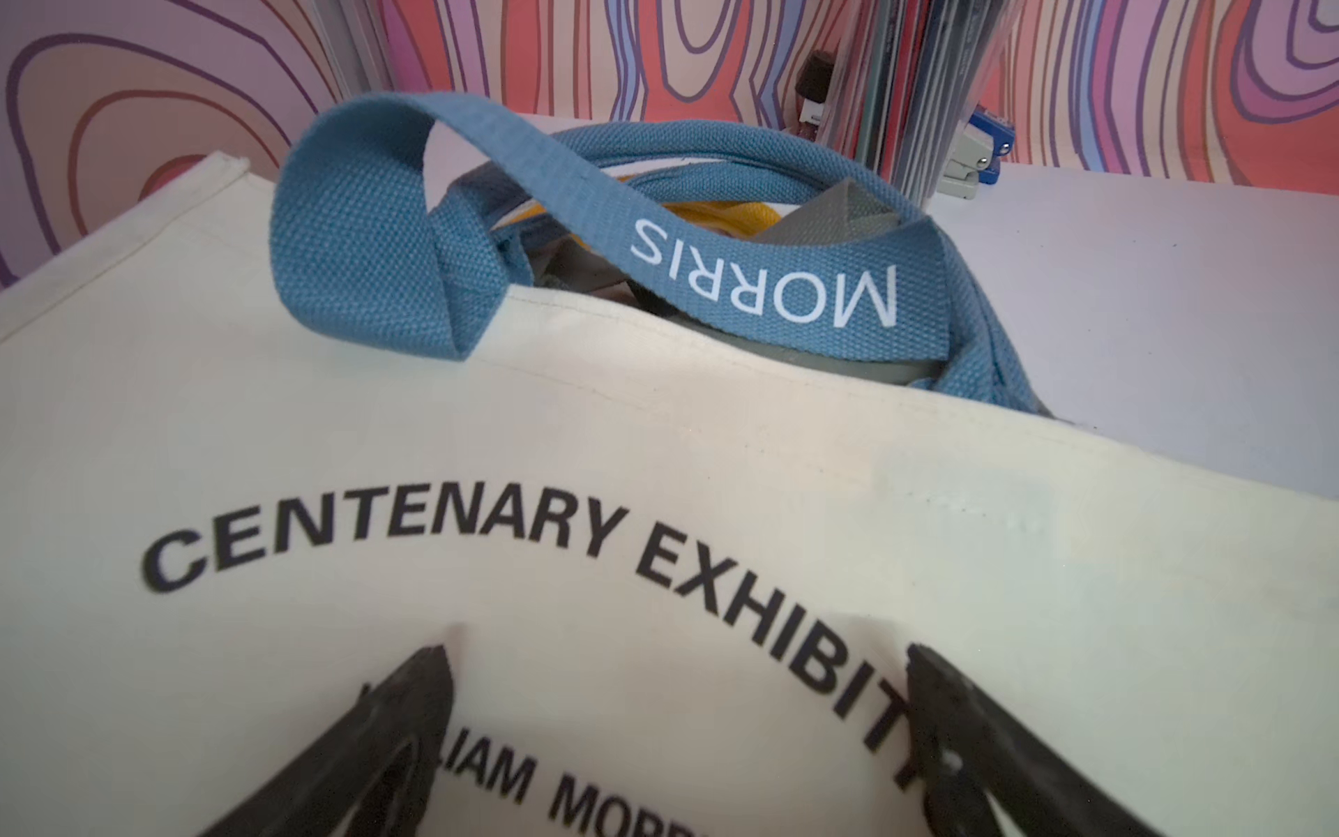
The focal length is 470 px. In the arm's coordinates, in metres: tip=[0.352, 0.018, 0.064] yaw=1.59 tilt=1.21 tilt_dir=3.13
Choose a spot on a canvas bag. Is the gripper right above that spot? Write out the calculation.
Canvas bag: at (1118, 582)
Spot straight below the gripper: (672, 677)
Offset right in the image: about 0.097 m
Offset up in the image: about 0.017 m
Image right, in the arm's axes = (cos(yaw), sin(yaw)) = (cos(1.59), sin(1.59)) = (-0.019, 1.000)
Image up, in the arm's axes = (-sin(yaw), cos(yaw)) = (-1.000, -0.019)
Move = offset right * image right + offset up * image up = 0.097 * (-0.019, 1.000) + 0.017 * (-1.000, -0.019) = (-0.019, 0.097) m
Goal = tip + move = (0.352, 0.018) + (-0.019, 0.097) = (0.333, 0.115) m
Length of the move = sqrt((-0.019)^2 + 0.097^2) = 0.099 m
Lined up (within 0.02 m)? 0.099 >= 0.02, so no
